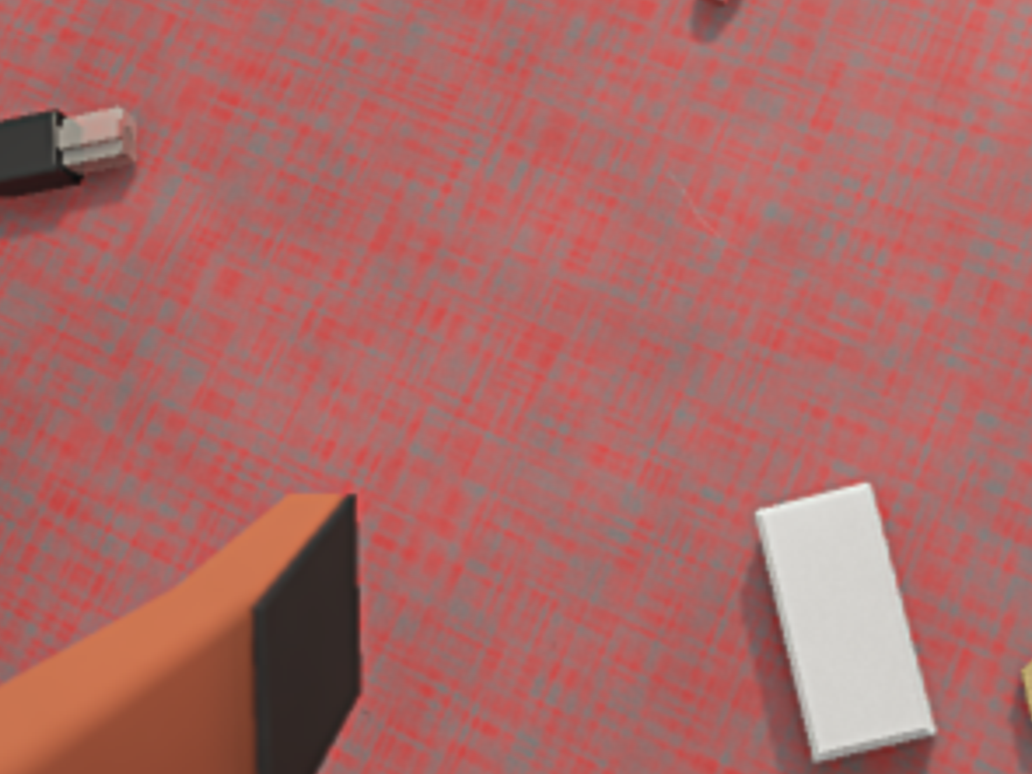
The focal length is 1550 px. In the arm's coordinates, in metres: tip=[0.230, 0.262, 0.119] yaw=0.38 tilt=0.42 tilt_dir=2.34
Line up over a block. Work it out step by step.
Block: pixel (844, 621)
Where the gripper would land: (844, 641)
Error right in the picture: about -0.001 m
Error up in the picture: about 0.004 m
Picture right, in the arm's axes = (cos(yaw), sin(yaw)) = (cos(0.38), sin(0.38)) = (0.929, 0.371)
Picture up, in the arm's axes = (-sin(yaw), cos(yaw)) = (-0.371, 0.929)
Move = error right * picture right + error up * picture up = -0.001 * (0.929, 0.371) + 0.004 * (-0.371, 0.929) = (-0.002, 0.003) m
Goal = tip + move = (0.230, 0.262) + (-0.002, 0.003) = (0.228, 0.265) m
Distance to move = sqrt((-0.002)^2 + 0.003^2) = 0.004 m
Lined up already (within 0.02 m)? 0.004 < 0.02, so yes
